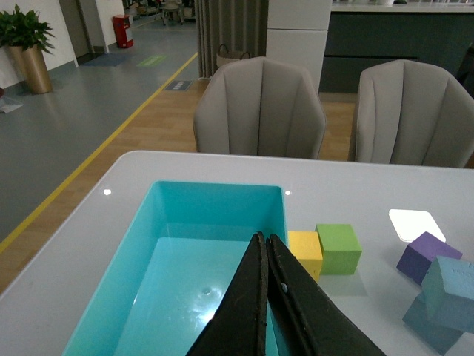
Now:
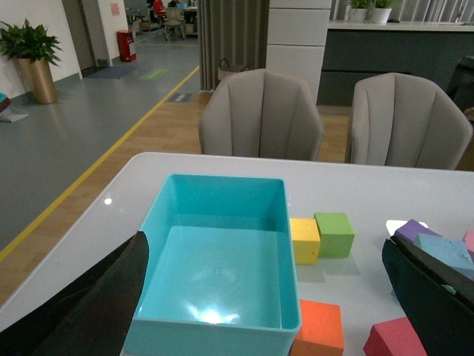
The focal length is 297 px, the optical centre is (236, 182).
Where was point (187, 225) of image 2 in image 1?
[175, 236]
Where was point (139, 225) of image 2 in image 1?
[122, 236]
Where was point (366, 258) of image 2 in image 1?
[374, 275]
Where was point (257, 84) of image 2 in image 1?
[255, 74]
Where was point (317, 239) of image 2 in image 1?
[319, 257]
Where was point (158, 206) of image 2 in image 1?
[141, 219]
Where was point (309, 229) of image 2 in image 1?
[311, 244]
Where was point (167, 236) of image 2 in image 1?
[152, 250]
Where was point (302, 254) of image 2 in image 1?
hidden
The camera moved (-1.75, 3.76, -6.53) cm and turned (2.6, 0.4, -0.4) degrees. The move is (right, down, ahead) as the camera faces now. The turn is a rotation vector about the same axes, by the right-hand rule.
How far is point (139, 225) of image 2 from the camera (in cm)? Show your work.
Same point in image 1: (122, 236)
Lens distortion: small
Without the rotation = (122, 236) rotated by (-2.6, -0.4, 0.4) degrees = (118, 249)
Shift in y = 249 − 225 = 24 px
Pixels from centre = 249 − 182 = 67 px
Depth = (focal length × move down − pixels from centre × move ahead) / shift = (297 × 3.76 − 67 × (-6.53)) / 24 = (1116.72 − (-437.51)) / 24 = 1554.23 / 24 = 64.8 cm
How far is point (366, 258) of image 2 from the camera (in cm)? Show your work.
Same point in image 1: (374, 275)
Lens distortion: small
Without the rotation = (374, 275) rotated by (-2.6, -0.4, 0.4) degrees = (373, 291)
Shift in y = 291 − 258 = 33 px
Pixels from centre = 291 − 182 = 109 px
Depth = (focal length × move down − pixels from centre × move ahead) / shift = (297 × 3.76 − 109 × (-6.53)) / 33 = (1116.72 − (-711.77)) / 33 = 1828.49 / 33 = 55.4 cm
